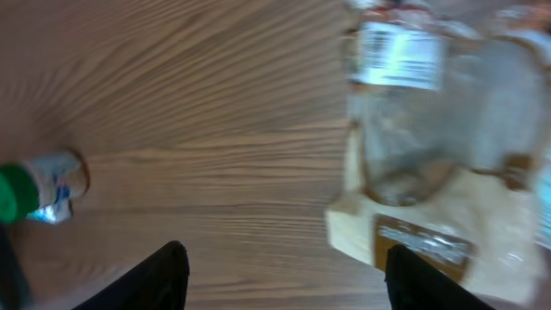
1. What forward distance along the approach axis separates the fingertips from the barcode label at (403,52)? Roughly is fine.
12 cm.
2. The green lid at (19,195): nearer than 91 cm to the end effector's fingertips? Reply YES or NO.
YES.
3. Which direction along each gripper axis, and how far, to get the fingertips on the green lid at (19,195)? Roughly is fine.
Left 31 cm, down 11 cm, forward 21 cm.
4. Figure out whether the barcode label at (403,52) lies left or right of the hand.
Right.
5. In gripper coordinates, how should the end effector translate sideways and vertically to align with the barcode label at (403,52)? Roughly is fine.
Right 7 cm, up 5 cm.
